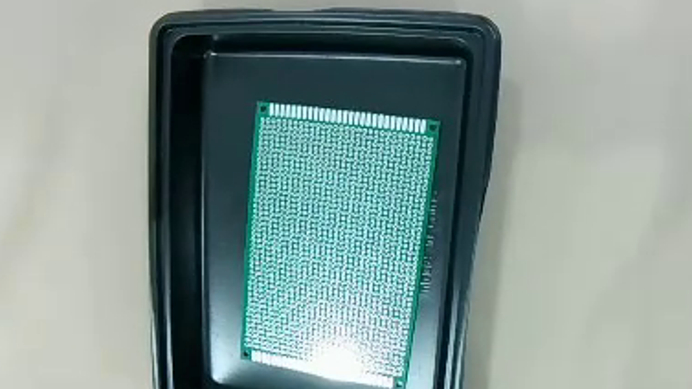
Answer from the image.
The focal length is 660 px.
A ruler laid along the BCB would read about 120 mm.
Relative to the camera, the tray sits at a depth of 270 mm.
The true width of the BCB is 82 mm.
